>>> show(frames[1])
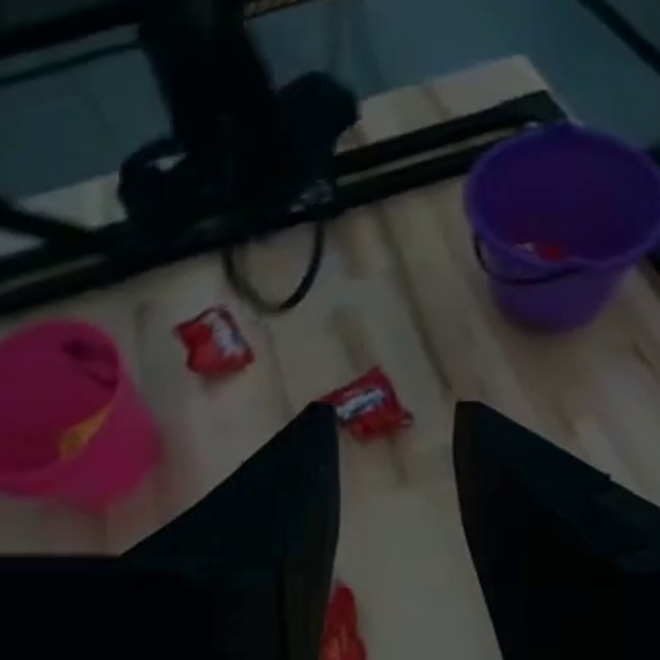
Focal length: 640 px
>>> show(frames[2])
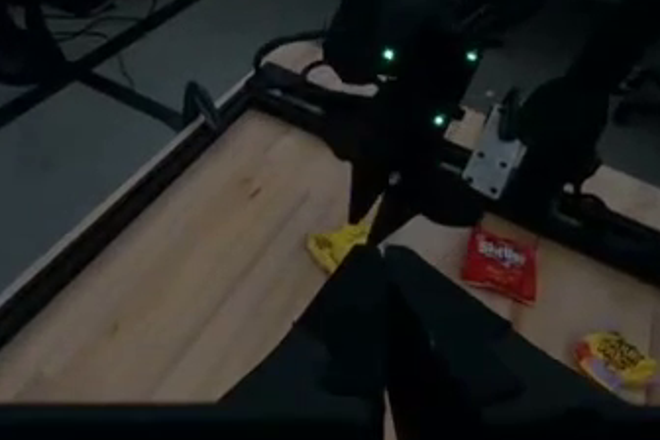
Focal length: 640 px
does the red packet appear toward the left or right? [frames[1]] left
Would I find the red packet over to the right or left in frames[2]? right
